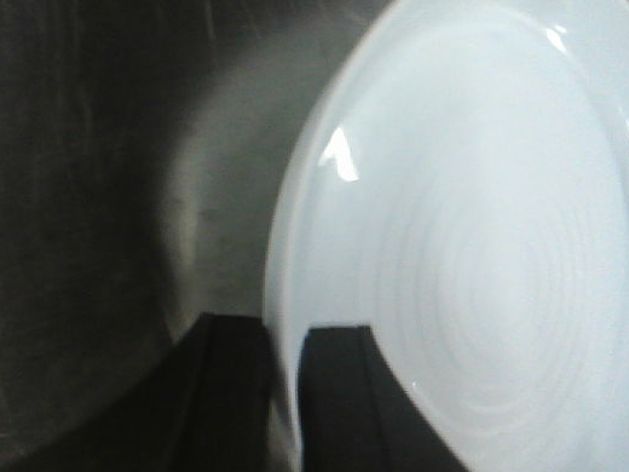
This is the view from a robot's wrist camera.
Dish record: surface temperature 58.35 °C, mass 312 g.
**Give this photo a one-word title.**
Plate

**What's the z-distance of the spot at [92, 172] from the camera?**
The spot at [92, 172] sits about 14.4 centimetres away.

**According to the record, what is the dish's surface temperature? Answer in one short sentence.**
The dish's surface temperature is 58.35 °C.

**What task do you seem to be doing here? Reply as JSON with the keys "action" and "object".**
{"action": "gripping", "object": "white plate"}

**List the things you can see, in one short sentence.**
I can see a round white plate, my dark gripper fingers and a dark, shiny surface.

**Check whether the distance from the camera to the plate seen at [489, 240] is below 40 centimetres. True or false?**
true

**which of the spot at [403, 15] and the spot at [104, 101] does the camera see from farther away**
The spot at [403, 15].

